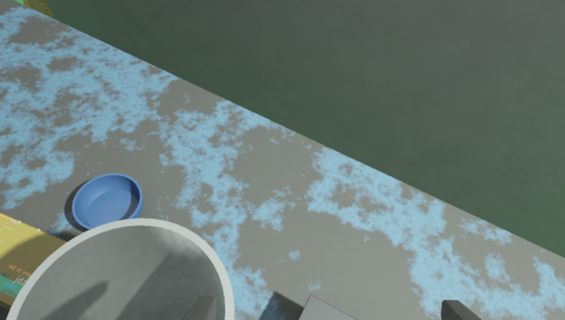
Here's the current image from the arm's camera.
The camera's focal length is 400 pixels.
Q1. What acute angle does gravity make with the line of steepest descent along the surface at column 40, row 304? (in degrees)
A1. 0 degrees

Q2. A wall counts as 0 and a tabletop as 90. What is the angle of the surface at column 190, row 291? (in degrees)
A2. 2 degrees

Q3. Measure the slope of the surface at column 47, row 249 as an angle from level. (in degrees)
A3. 0 degrees

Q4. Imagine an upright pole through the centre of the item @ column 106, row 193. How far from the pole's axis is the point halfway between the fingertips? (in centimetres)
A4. 20.6 centimetres

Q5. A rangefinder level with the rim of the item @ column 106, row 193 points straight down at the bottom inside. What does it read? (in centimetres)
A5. 1.7 centimetres

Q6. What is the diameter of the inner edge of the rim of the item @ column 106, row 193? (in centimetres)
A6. 5.4 centimetres

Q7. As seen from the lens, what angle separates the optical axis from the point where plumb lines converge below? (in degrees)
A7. 37 degrees

